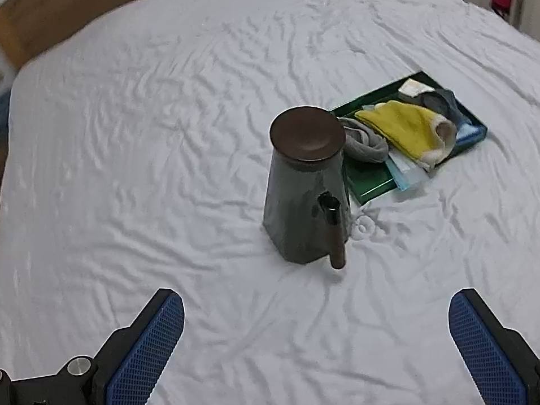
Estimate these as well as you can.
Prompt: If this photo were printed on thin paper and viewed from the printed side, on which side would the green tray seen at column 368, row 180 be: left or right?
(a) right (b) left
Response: (a)

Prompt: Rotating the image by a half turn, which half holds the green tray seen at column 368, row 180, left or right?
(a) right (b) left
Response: (b)

